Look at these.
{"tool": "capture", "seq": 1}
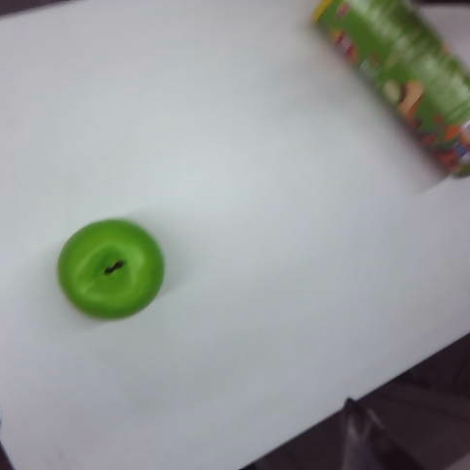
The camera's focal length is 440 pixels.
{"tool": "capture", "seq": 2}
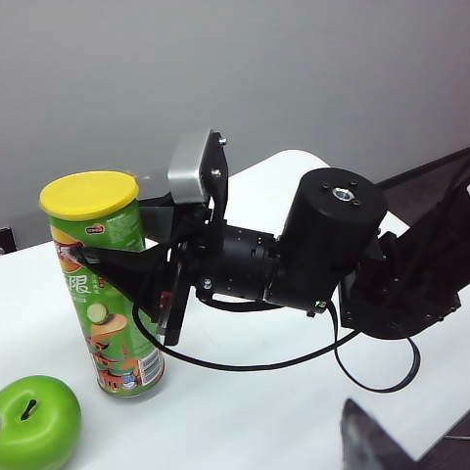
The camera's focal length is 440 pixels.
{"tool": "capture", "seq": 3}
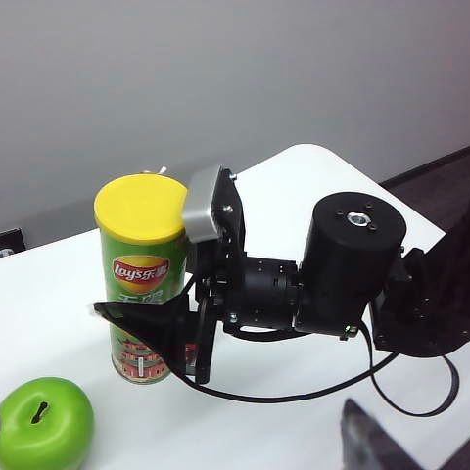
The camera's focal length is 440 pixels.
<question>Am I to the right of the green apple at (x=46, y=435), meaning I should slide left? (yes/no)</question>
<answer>Yes</answer>
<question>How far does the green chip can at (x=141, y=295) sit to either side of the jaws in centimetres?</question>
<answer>left by 4.3</answer>
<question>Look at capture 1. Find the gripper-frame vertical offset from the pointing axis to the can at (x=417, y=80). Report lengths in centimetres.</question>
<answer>up by 1.0</answer>
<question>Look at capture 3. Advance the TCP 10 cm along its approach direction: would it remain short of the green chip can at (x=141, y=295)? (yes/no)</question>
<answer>Yes</answer>
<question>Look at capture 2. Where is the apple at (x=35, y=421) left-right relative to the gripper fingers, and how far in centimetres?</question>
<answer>left by 13.0</answer>
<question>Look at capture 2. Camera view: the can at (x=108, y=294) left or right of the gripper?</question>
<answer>left</answer>
